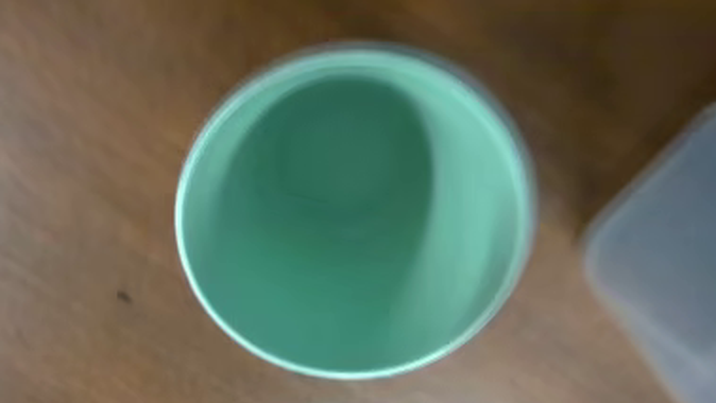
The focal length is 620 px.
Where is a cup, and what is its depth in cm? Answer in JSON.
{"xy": [354, 195], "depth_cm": 21.5}
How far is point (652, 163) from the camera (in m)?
0.205
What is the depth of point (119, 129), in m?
0.216
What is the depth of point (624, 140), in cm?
20.3
